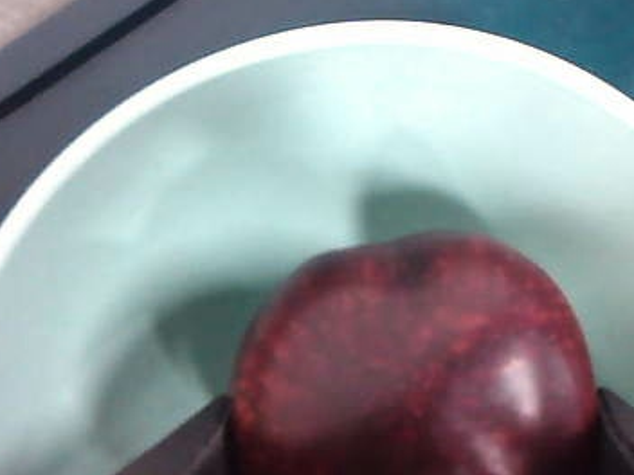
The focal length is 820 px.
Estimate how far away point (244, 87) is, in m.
0.127
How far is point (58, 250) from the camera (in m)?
0.123
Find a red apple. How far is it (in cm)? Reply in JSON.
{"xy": [413, 425], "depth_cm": 9.7}
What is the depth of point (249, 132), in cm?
13.8
